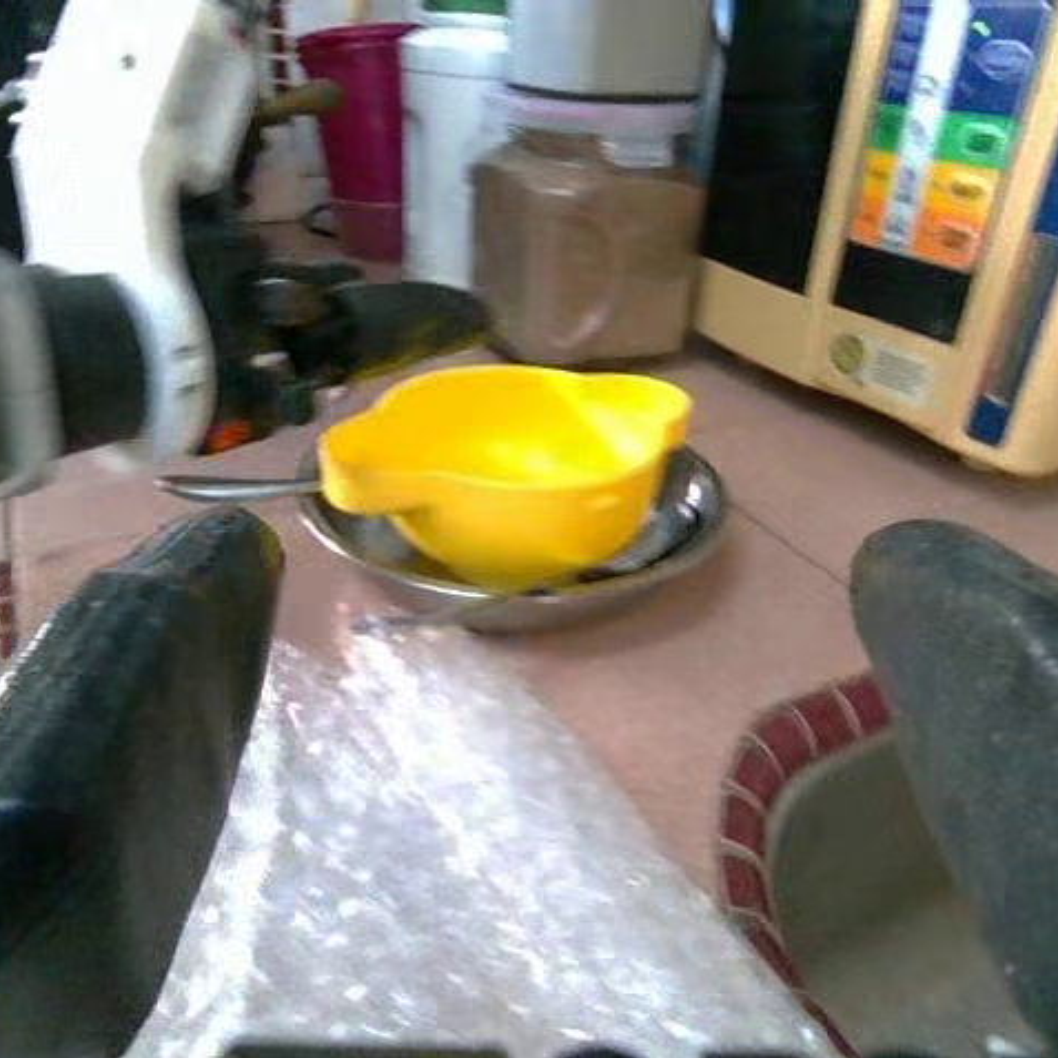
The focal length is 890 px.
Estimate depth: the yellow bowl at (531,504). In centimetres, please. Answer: ~28.1 centimetres
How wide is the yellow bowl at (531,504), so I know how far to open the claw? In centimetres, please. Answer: ~11.4 centimetres
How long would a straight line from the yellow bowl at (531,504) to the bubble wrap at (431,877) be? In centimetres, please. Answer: ~12.8 centimetres
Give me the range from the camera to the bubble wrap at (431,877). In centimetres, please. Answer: ~18.3 centimetres
